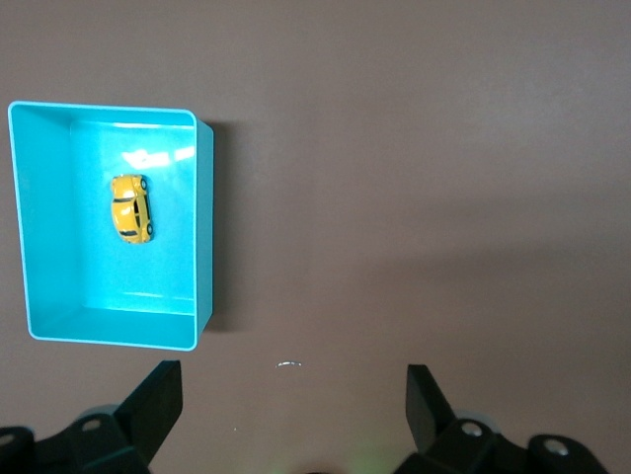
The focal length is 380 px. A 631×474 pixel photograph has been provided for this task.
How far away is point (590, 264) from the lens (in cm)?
58.4

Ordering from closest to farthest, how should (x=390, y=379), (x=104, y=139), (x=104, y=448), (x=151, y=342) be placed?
(x=104, y=448)
(x=151, y=342)
(x=104, y=139)
(x=390, y=379)

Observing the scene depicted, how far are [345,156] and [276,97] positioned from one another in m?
0.13

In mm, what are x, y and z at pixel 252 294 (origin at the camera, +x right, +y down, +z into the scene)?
(-101, 93, 615)

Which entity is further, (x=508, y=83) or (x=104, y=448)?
(x=508, y=83)

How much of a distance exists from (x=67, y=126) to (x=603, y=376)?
93.3 cm

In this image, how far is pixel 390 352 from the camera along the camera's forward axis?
0.62 meters

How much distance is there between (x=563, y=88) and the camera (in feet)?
1.78

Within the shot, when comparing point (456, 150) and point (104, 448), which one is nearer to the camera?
point (104, 448)

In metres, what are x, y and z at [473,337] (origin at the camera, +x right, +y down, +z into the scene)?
(0.256, 0.162, 0.613)

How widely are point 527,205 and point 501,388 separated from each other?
304 mm

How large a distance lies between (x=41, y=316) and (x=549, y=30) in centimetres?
82.3

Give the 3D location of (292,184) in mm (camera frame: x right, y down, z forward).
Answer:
(-34, -80, 582)

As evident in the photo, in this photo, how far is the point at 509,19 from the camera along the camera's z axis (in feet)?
1.74

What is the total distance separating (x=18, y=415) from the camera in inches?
26.43

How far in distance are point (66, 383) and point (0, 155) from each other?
15.32 inches

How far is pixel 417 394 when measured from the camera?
0.13 metres

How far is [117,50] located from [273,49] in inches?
9.00

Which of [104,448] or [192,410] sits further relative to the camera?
[192,410]

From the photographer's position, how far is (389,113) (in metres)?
0.56

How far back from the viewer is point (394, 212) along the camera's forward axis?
0.58 meters

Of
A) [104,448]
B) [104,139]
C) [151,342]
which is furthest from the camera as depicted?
[104,139]

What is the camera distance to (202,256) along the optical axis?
21.60 inches
